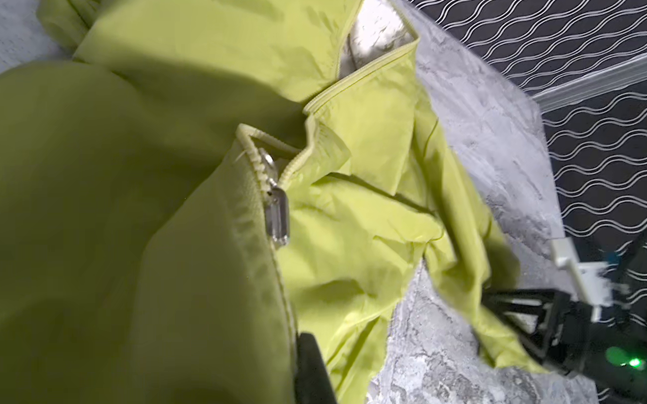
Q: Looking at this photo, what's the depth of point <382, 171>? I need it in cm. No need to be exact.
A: 34 centimeters
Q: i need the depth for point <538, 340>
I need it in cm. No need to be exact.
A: 40 centimeters
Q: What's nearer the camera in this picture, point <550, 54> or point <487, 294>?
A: point <487, 294>
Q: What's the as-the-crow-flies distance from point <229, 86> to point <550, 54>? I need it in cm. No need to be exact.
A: 74 centimeters
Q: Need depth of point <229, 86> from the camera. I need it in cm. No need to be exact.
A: 24 centimeters
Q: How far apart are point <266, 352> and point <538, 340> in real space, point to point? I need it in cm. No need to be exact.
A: 41 centimeters
